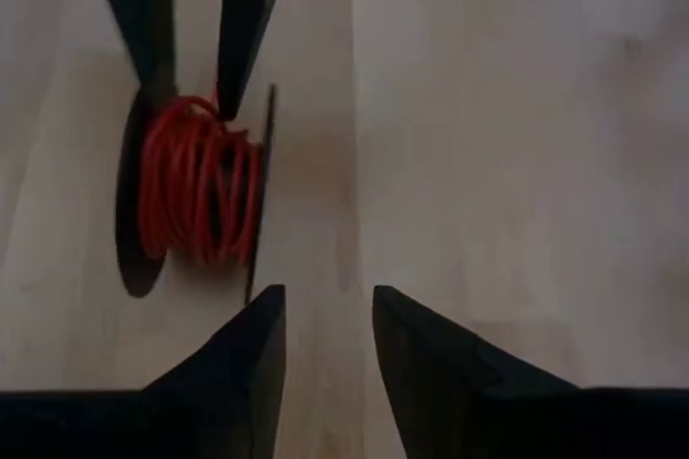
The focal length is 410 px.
[request] The spool at x=202, y=191 sits on which side of the fingers, left or right? Format: JSON
[reply] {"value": "left"}
[request] Estimate how much forward motion is left before the fingertips draw level with the spool at x=202, y=191. (in centimetres) Format: JSON
[reply] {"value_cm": 1.3}
